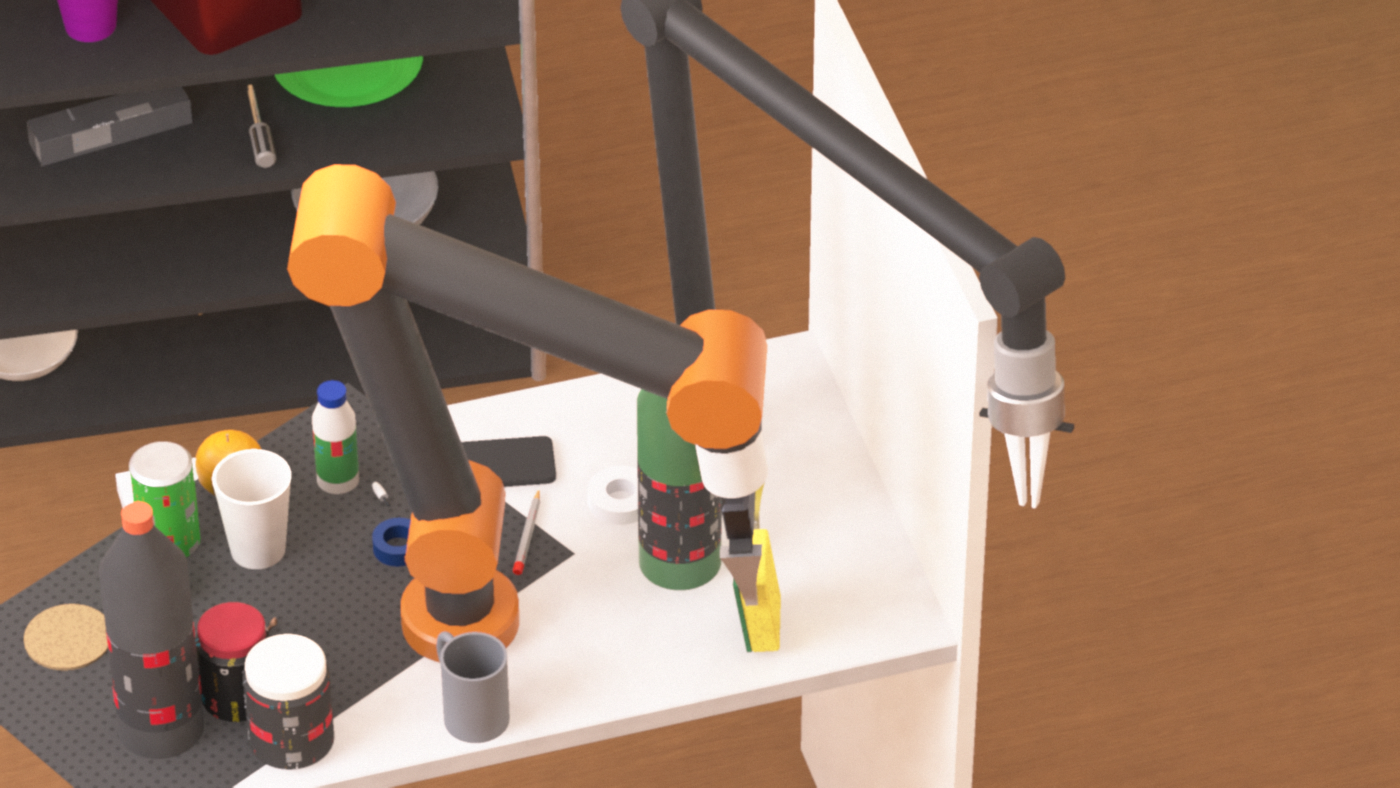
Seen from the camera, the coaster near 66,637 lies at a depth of 5.2 m.
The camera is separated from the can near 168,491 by 5.2 m.
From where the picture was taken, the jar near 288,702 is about 5.0 m away.
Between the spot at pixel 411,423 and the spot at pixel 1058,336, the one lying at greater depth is the spot at pixel 1058,336.
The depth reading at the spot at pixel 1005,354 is 4.8 m.
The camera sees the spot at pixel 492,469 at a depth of 5.3 m.
